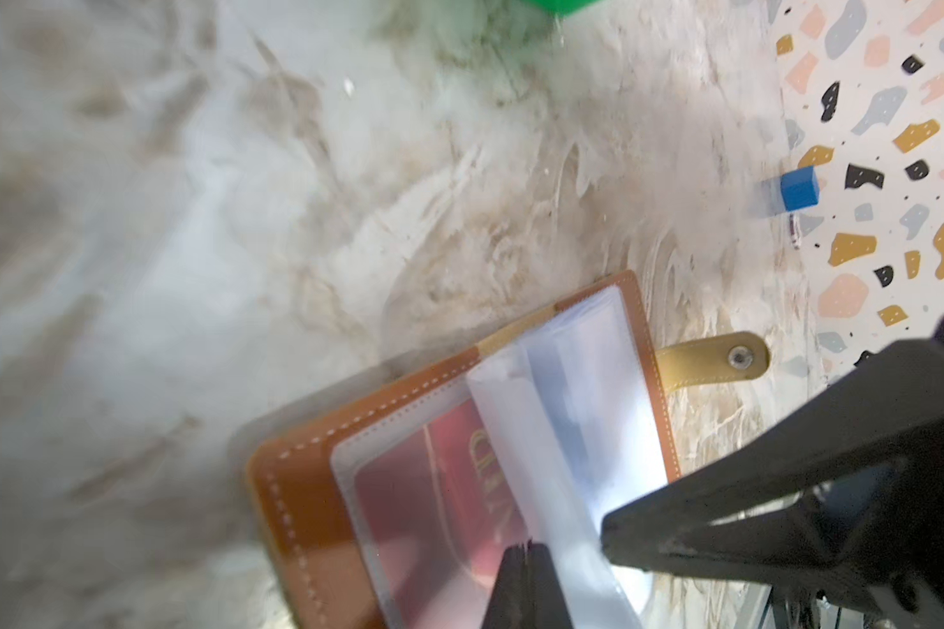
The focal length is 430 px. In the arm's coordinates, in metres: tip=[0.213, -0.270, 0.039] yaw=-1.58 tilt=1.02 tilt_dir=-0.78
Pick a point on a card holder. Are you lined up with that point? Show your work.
Card holder: at (305, 496)
Going straight down, the gripper lands at: (459, 547)
Error right in the image ≈ -0.038 m
Error up in the image ≈ 0.017 m
Image right, in the arm's axes = (cos(yaw), sin(yaw)) = (cos(-1.58), sin(-1.58)) = (-0.009, -1.000)
Image up, in the arm's axes = (-sin(yaw), cos(yaw)) = (1.000, -0.009)
Move = error right × image right + error up × image up = -0.038 × (-0.009, -1.000) + 0.017 × (1.000, -0.009) = (0.017, 0.038) m
New position = tip + move = (0.213, -0.270) + (0.017, 0.038) = (0.230, -0.232) m
Length of the move = √(0.017² + 0.038²) = 0.042 m
Lined up (within 0.02 m)? 0.042 ≥ 0.02, so no
